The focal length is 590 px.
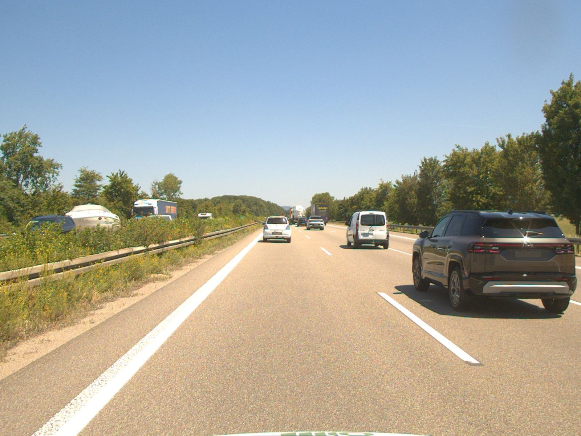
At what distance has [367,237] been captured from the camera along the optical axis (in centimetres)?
2775

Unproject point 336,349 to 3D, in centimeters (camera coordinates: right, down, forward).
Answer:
(55, 147, 690)

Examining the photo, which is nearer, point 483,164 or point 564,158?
point 564,158

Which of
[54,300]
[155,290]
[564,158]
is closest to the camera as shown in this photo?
[54,300]

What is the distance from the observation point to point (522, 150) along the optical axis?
4378cm

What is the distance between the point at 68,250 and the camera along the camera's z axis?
10.5 metres

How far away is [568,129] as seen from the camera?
116ft

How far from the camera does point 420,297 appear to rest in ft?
37.3

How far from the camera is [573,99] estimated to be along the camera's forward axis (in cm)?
3583

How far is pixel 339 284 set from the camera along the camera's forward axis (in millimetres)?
13580

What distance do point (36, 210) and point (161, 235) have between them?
51.8 meters

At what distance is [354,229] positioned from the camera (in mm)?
29647

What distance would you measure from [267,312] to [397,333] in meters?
2.38

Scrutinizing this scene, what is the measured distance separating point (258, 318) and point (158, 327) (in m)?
1.60

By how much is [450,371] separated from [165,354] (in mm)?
3085

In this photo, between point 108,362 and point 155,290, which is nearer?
point 108,362

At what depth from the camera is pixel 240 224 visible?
150 ft

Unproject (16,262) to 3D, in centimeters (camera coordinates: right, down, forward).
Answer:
(-410, 63, 882)

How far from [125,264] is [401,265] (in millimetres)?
9125

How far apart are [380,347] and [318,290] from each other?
5.52 meters

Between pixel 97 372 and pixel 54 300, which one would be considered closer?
pixel 97 372

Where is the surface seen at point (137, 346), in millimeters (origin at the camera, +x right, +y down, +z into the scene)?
(-1794, 1435, 6901)

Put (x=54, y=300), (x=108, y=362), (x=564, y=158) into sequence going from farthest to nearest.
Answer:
1. (x=564, y=158)
2. (x=54, y=300)
3. (x=108, y=362)
